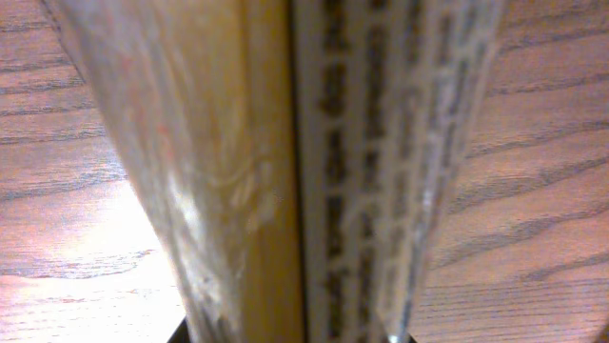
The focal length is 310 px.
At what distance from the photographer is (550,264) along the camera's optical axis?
0.380 feet

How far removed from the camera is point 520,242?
11.0 cm

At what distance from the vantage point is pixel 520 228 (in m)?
0.107

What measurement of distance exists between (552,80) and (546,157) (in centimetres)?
2.4

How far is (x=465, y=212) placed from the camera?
0.104m

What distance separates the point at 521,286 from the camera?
0.121m

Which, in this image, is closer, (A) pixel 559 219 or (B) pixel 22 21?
(B) pixel 22 21

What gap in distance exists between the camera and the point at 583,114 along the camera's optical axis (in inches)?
3.45

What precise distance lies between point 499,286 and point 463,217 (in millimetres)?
41

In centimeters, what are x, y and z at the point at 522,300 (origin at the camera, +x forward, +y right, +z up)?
(12.5, 9.1, -5.4)

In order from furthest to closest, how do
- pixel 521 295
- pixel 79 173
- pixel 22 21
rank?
pixel 521 295 > pixel 79 173 > pixel 22 21

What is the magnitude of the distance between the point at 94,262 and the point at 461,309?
147 millimetres

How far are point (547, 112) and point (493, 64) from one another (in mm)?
24

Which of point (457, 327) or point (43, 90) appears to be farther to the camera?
point (457, 327)

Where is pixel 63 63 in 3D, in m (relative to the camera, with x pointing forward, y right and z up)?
(0.081, -0.063, 0.028)

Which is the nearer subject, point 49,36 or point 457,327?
point 49,36

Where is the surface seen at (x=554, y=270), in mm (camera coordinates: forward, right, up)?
(117, 97, -38)

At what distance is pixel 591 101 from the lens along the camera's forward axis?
8.6 centimetres

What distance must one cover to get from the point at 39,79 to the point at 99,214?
45 millimetres

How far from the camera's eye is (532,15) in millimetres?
75

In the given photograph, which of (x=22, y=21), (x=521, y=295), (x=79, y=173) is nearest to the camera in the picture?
(x=22, y=21)

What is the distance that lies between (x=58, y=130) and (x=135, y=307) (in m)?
0.078

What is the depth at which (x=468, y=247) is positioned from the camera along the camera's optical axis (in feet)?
0.366
